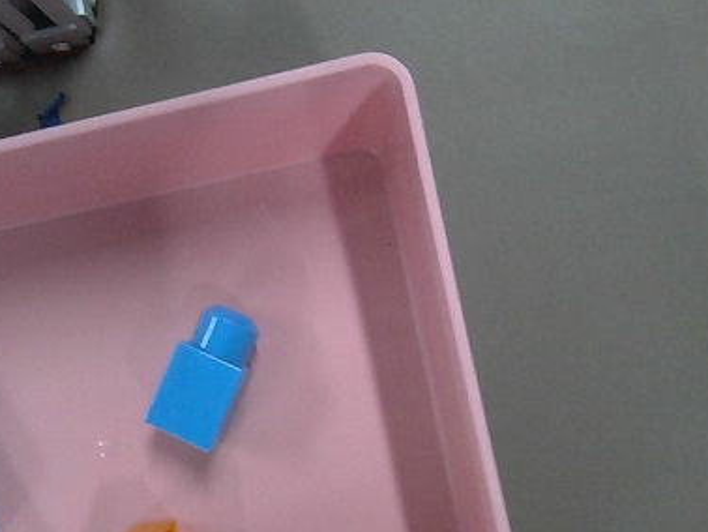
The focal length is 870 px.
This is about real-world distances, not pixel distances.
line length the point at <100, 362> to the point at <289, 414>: 92 mm
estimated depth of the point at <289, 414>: 390 mm
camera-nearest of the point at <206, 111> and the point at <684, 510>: the point at <206, 111>
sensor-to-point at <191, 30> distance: 404 mm
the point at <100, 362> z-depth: 394 mm
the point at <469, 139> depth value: 398 mm
